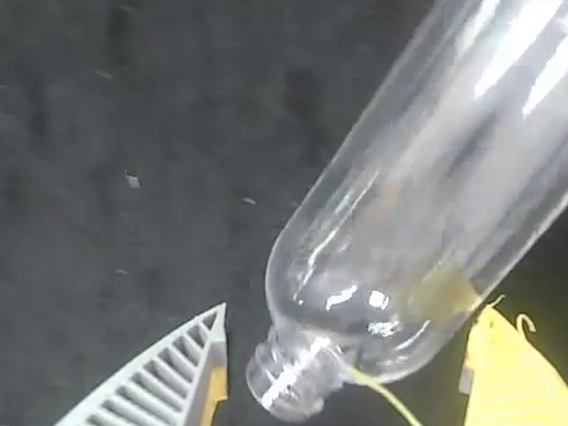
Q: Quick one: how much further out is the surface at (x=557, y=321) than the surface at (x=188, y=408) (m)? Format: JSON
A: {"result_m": 0.040}
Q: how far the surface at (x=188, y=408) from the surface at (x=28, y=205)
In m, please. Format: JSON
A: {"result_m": 0.100}
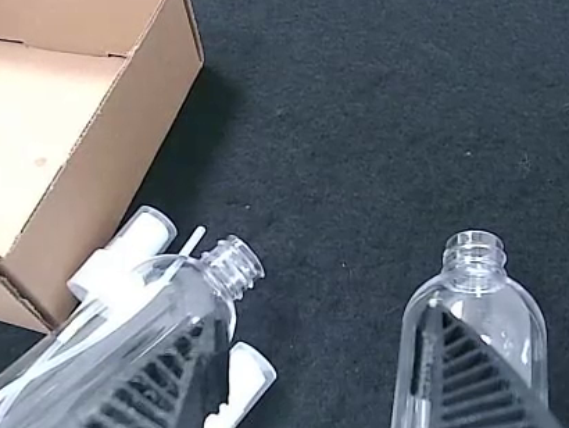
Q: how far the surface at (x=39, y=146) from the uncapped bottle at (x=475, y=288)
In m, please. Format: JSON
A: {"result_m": 0.208}
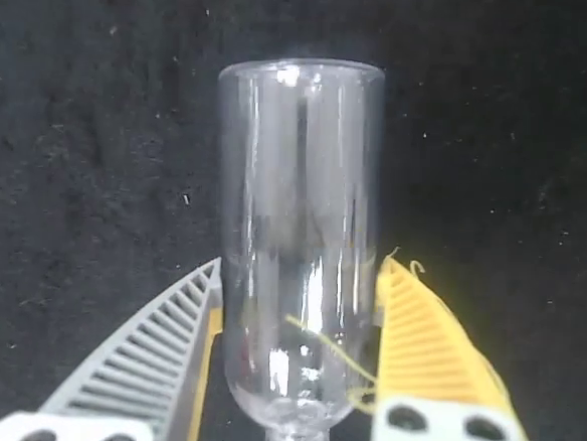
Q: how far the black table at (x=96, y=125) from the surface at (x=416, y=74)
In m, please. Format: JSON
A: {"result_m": 0.097}
